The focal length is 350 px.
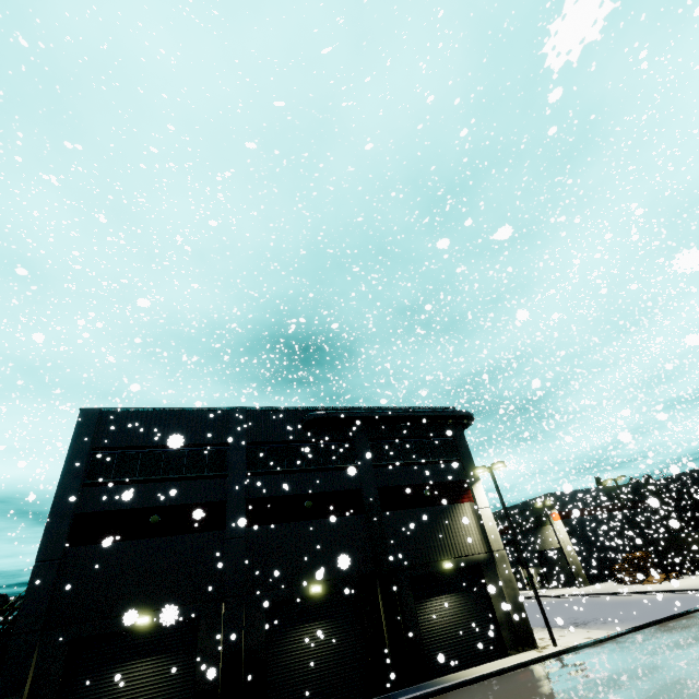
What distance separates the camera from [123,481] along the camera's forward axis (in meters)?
18.4

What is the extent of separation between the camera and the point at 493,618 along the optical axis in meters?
20.3

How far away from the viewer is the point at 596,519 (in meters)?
49.0

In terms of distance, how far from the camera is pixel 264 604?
26.4ft

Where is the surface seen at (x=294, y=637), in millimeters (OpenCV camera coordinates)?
(-2705, 14114, 17141)

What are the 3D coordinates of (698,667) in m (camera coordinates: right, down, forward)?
(2.14, 1.96, 2.15)

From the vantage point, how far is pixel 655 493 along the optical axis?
55125mm

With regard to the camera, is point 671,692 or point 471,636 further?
point 471,636

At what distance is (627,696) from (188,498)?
20.7 meters

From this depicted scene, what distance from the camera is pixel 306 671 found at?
54.3ft

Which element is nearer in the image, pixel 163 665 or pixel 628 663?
pixel 628 663

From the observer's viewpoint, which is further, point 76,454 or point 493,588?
point 76,454

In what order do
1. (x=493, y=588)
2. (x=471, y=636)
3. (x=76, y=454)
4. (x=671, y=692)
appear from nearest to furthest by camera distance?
(x=671, y=692), (x=493, y=588), (x=76, y=454), (x=471, y=636)

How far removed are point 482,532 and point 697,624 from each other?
74.1 ft

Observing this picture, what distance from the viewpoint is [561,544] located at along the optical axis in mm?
46844

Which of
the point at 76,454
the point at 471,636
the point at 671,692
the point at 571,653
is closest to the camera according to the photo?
the point at 671,692

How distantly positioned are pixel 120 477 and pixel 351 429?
1356cm

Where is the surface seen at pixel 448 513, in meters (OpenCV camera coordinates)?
(6.45, 10.73, 22.81)

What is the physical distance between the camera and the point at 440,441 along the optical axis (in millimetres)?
25984

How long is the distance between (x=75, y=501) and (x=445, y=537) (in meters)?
20.4

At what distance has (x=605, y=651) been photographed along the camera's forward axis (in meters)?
2.78

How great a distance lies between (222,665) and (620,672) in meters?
19.2

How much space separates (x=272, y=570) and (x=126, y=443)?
10.6m
